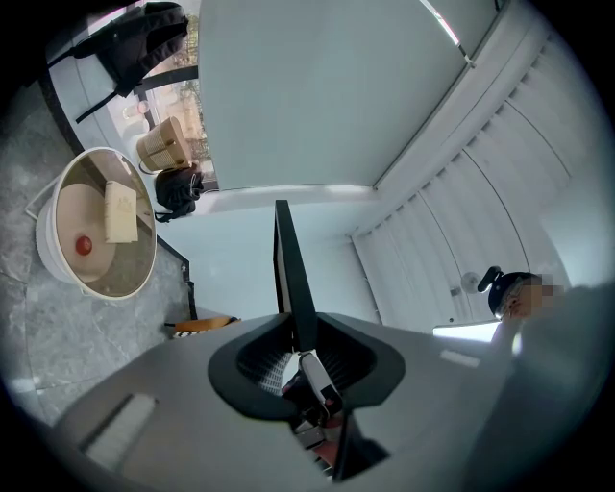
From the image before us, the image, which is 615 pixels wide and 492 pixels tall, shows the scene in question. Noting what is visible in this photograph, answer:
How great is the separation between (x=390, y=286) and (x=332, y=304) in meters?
1.001

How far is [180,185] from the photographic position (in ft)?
2.195

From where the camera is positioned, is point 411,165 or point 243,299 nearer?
point 411,165

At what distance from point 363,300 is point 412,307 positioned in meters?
0.809

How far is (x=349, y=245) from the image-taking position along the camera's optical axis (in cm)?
263.6

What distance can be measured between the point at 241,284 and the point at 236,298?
7.57 inches

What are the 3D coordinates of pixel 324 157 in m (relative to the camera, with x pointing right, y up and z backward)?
(0.155, 0.757, -1.131)

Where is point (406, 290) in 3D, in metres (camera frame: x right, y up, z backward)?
(1.495, -0.682, -1.852)

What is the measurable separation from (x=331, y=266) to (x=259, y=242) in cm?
121.0

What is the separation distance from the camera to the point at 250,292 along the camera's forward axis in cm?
185.1

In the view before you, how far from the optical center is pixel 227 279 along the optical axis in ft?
5.941

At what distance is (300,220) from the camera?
1613 millimetres

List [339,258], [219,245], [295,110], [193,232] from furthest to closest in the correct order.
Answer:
[339,258], [219,245], [193,232], [295,110]

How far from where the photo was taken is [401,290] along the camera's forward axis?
1947 mm

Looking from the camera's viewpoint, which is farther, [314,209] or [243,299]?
[243,299]

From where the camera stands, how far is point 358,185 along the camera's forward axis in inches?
65.91

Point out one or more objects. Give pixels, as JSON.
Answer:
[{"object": "table", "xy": [46, 239]}]

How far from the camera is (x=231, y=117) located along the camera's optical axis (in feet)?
2.037
